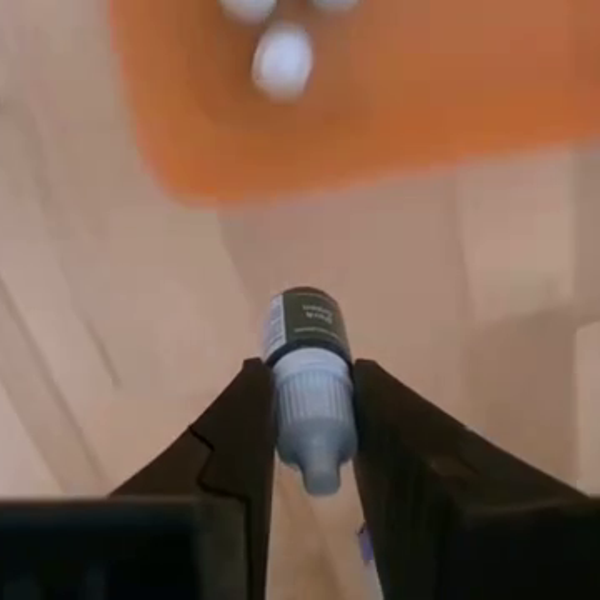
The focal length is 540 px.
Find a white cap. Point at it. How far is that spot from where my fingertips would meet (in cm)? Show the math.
Where the fingertips would meet: pixel (321, 393), depth ≈ 10.9 cm
White cap: pixel (282, 64), depth ≈ 15.5 cm
Ahead = object depth − fingertip depth = 15.5 − 10.9 = 4.6 cm
Right of the fingertips ≈ -0.7 cm
Down from the fingertips ≈ -8.7 cm
Distance = √(ahead² + right² + down²) = √(4.6² + (-0.7)² + (-8.7)²) = 9.9 cm
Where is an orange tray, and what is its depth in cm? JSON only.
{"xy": [454, 80], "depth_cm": 19.6}
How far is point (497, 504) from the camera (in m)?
0.055
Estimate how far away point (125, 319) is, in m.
0.231
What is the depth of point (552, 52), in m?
0.194
